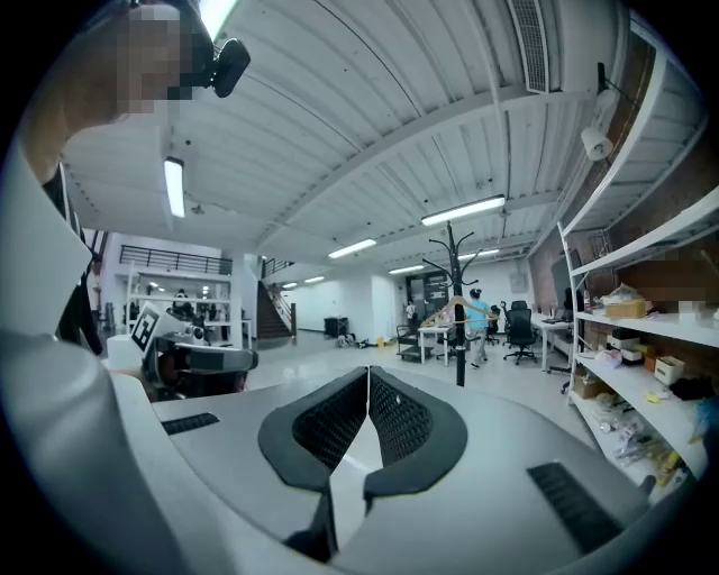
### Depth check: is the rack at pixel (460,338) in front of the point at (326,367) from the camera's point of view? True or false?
True.

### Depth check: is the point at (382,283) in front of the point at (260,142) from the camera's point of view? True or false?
False.

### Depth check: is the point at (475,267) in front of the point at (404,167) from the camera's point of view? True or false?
False.

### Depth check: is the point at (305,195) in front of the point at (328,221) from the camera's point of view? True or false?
True.

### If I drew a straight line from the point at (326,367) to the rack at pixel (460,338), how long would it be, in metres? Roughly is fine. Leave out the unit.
3.2

